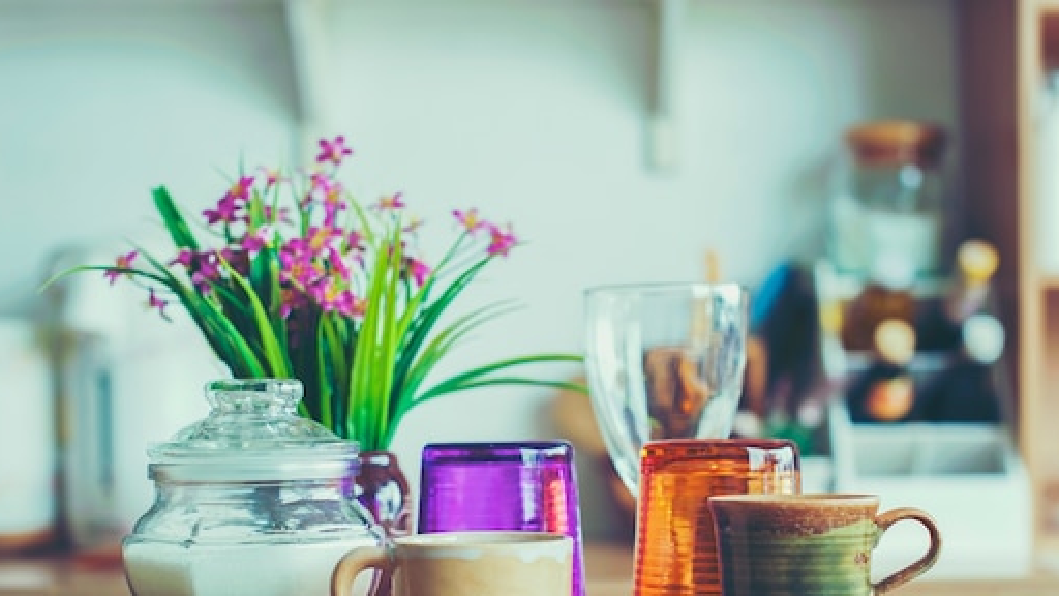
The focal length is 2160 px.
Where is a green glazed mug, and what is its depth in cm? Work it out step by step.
Position in the image: (805, 570)
Endpoints: (722, 594), (940, 532)
Size in the image = sqrt((940 - 722)^2 + (594 - 532)^2) = 227 px
Physical size: about 10.2 cm
Distance = focal length * physical size / size in the image = 2160 * 10.2 / 227 = 97.1 cm
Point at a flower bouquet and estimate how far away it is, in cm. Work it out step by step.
Position in the image: (329, 294)
Endpoints: (61, 274), (578, 385)
Size in the image = sqrt((578 - 61)^2 + (385 - 274)^2) = 529 px
Physical size: about 28.0 cm
Distance = focal length * physical size / size in the image = 2160 * 28.0 / 529 = 114.3 cm
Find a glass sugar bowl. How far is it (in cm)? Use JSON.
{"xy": [249, 537], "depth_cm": 103.2}
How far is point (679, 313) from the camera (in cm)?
118.4
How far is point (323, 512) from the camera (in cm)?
105.4
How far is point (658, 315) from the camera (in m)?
1.18
